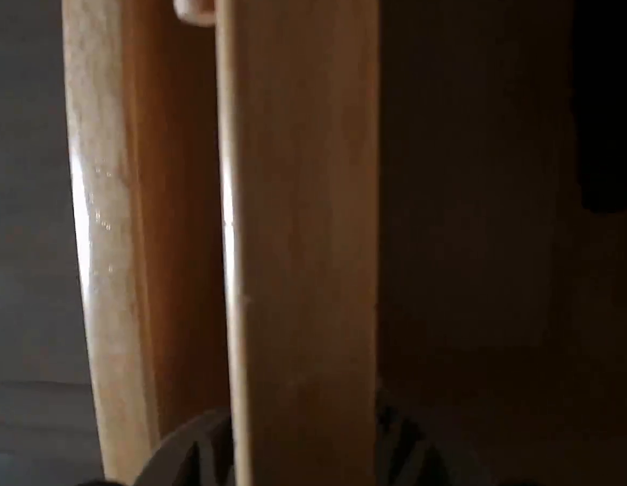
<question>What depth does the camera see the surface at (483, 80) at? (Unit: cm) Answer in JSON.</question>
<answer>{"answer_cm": 34}</answer>
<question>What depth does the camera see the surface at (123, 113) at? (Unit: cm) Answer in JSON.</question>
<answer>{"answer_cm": 10}</answer>
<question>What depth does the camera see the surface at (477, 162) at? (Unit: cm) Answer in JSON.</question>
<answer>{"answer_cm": 35}</answer>
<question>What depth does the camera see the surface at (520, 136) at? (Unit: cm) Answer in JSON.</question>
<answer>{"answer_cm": 34}</answer>
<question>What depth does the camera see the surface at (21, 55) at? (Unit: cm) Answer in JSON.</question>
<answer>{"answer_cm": 90}</answer>
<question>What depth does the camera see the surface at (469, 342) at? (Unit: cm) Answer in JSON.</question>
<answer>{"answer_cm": 36}</answer>
